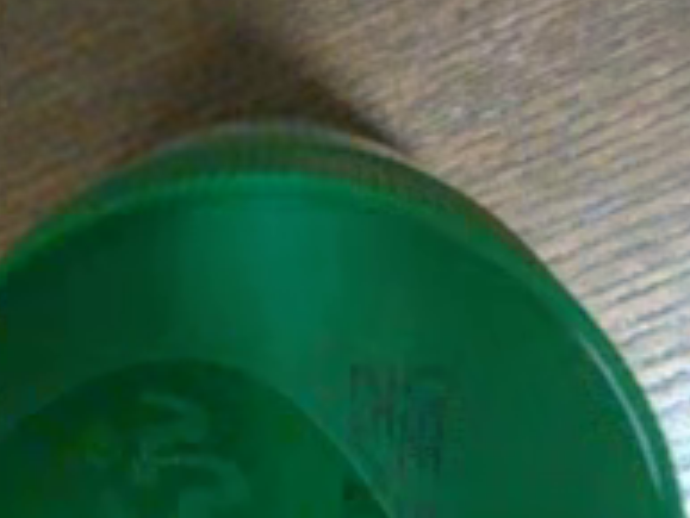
> what is distance of the surface at (84,273) to the camera
(in cm) Round it. Digits only.
9
> Work out how far the surface at (588,359) is from the camera's viewpoint. (in cm) Round it. Digits only.
9
> Which one is more in the foreground, the surface at (484,237) or the surface at (516,180)?
surface at (484,237)
> Has the surface at (345,226) got more than 7 cm of space between it and the camera? Yes or no?
Yes.
> What is the depth value of the surface at (223,262)? (in cm) Round it. Digits only.
9
> Distance from camera to the surface at (166,244): does it exceed 20 cm? Yes or no?
No.
> How far apart, point to point, are the surface at (588,359) and the surface at (345,226)? (in cm) Round it. Digits only.
2
